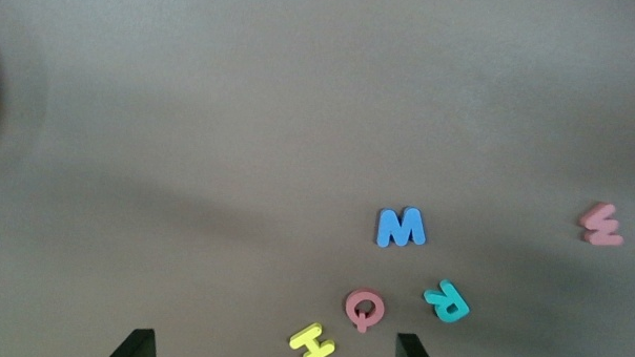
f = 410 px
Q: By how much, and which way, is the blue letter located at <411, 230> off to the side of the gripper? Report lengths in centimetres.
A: About 9.9 cm to the right.
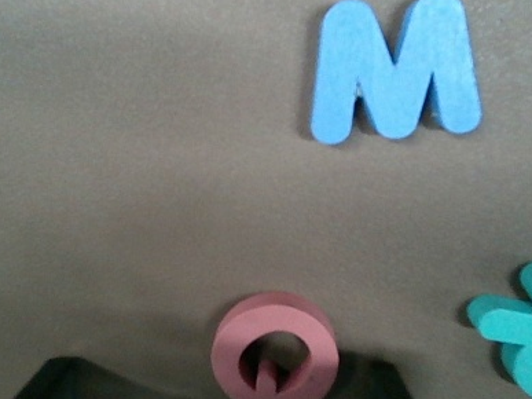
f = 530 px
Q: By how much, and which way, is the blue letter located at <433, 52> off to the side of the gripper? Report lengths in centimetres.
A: About 4.9 cm to the right.
